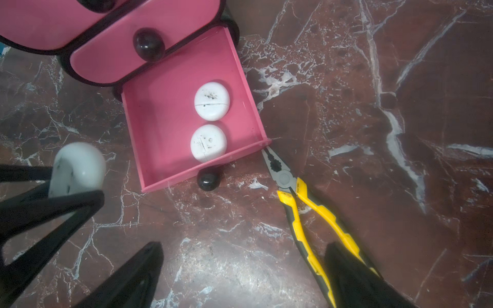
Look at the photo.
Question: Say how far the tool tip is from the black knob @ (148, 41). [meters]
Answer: 0.201 meters in a straight line.

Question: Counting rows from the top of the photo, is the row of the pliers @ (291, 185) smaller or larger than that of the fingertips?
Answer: The row number is smaller for the pliers @ (291, 185).

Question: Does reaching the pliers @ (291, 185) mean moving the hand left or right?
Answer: Right.

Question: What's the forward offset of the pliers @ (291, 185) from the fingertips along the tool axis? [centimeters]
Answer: The pliers @ (291, 185) is 10.6 centimeters ahead.

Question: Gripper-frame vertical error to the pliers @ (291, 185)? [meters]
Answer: Move the gripper 0.039 meters down.

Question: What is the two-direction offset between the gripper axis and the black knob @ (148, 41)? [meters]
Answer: Shift 0.098 meters left and 0.103 meters up.

